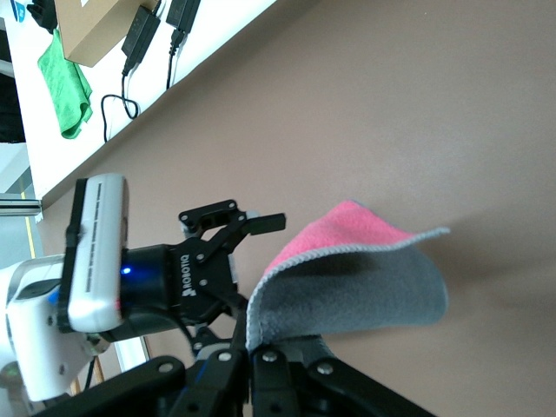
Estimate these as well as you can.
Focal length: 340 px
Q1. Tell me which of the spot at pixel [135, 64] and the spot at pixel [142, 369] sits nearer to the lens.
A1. the spot at pixel [142, 369]

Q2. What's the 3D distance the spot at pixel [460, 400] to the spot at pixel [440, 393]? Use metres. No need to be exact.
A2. 0.02 m

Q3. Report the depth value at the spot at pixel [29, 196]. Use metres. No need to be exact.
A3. 1.14 m

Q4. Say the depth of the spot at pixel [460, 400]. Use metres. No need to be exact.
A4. 0.41 m

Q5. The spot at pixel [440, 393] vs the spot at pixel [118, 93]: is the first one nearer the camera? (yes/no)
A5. yes

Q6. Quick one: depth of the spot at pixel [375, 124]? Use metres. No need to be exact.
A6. 0.47 m

